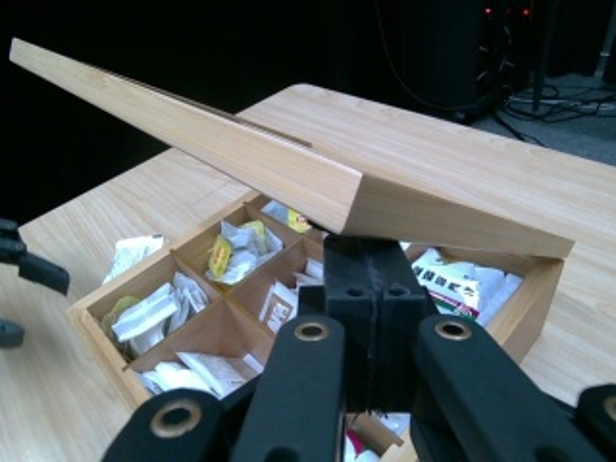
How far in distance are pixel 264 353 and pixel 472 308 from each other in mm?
130

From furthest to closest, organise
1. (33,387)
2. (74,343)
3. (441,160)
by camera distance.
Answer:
(441,160)
(74,343)
(33,387)

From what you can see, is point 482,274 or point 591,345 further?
point 591,345

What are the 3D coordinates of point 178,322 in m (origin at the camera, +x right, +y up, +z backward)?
(-0.086, -0.061, -0.281)

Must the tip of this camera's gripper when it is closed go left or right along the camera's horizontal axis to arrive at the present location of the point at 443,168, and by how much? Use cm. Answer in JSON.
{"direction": "right", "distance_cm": 13.8}

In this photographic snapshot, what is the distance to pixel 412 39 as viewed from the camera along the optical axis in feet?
5.408

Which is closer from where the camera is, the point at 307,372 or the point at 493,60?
the point at 307,372

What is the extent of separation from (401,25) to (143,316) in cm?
169.0

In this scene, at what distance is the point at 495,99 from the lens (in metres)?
1.858

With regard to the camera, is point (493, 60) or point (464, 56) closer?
point (464, 56)

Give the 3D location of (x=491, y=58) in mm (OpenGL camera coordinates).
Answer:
(803, 752, -1788)

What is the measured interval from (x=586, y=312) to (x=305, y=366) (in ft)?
1.036

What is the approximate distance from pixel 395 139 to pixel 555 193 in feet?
0.646

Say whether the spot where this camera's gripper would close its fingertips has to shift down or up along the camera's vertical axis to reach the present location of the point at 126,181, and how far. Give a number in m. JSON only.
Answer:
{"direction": "up", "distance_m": 0.071}

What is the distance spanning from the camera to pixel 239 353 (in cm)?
29.1

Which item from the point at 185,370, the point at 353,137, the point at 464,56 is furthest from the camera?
the point at 464,56

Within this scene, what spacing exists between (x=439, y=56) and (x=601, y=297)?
5.112ft

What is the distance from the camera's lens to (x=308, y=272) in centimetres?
30.6

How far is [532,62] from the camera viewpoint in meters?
1.994

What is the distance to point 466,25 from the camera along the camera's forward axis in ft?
5.009

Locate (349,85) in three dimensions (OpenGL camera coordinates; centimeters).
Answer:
(15.8, 54.8, -157.2)

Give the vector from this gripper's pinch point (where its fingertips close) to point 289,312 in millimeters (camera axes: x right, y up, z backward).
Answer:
(-24, -46, -158)

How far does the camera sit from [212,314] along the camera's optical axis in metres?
0.266

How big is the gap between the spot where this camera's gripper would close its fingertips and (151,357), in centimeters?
18.4

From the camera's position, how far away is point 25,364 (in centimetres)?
35.3

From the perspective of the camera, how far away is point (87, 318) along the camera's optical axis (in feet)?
0.898

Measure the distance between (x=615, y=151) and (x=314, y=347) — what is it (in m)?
1.915
